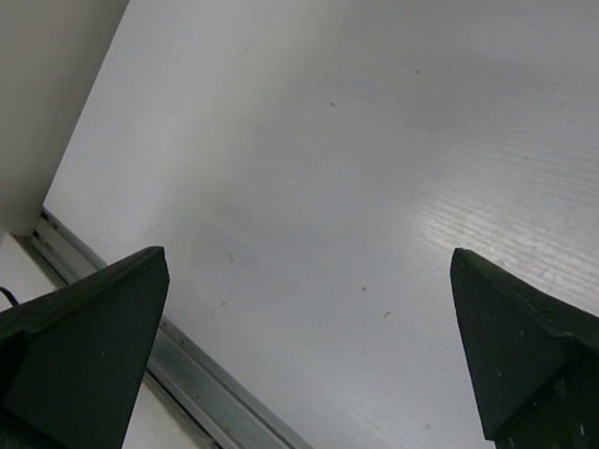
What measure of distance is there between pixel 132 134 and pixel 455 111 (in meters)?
0.406

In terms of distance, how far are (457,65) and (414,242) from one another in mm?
131

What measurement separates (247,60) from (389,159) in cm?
21.0

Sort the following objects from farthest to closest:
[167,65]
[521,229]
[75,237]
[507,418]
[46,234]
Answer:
[46,234] → [75,237] → [167,65] → [521,229] → [507,418]

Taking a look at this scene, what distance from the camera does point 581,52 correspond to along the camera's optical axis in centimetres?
29.1

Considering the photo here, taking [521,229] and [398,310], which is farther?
[398,310]

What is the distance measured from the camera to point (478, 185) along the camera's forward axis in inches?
12.47

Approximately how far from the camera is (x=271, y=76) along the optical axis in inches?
18.29

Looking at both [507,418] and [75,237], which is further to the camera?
[75,237]

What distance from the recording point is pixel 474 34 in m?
0.340

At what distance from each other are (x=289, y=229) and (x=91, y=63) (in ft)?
1.609

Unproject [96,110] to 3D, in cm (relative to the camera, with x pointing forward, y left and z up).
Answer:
(67.2, 27.1, 15.3)

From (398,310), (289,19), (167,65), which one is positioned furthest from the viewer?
(167,65)

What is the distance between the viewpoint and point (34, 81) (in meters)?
0.684

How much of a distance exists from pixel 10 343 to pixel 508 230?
27.8 cm

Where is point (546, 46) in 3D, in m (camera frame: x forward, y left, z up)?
(0.305, -0.160, 0.115)

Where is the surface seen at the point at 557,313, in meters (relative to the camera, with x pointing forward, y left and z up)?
(0.092, -0.049, -0.017)

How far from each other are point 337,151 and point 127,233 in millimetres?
282

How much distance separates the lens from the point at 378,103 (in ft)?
1.247

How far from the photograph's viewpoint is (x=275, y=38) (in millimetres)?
474

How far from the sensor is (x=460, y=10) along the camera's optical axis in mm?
351

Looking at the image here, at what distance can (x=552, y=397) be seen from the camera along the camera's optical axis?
0.081 meters
